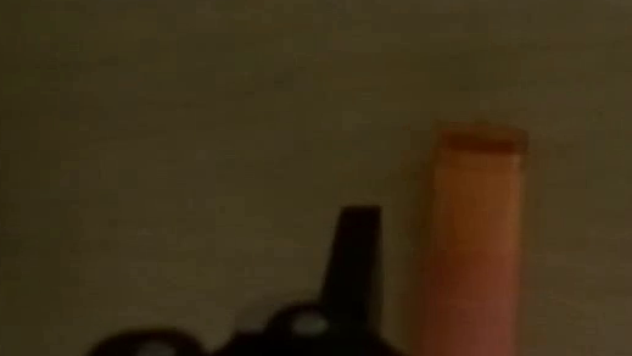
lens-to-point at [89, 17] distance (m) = 0.177
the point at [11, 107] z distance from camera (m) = 0.181
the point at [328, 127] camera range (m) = 0.179
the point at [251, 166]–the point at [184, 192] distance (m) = 0.014
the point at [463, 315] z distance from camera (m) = 0.175
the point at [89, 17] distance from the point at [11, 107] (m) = 0.023
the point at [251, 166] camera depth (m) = 0.182
